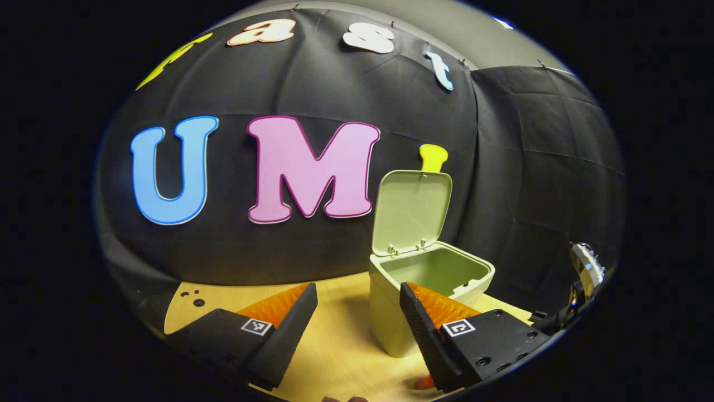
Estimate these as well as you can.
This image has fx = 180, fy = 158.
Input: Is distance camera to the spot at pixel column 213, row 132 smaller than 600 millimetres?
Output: Yep
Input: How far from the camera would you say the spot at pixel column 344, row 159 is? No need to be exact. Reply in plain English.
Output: Looking through the camera, the spot at pixel column 344, row 159 is about 46 centimetres away.
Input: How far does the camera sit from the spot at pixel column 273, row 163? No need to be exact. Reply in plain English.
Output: The depth of the spot at pixel column 273, row 163 is 39 centimetres.
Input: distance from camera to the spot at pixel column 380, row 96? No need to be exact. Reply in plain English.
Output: From the viewpoint of this photo, the spot at pixel column 380, row 96 is 46 centimetres away.
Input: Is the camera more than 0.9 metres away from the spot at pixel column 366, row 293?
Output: Nope
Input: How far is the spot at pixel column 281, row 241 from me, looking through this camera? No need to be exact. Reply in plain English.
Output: The range from the camera to the spot at pixel column 281, row 241 is 46 centimetres.
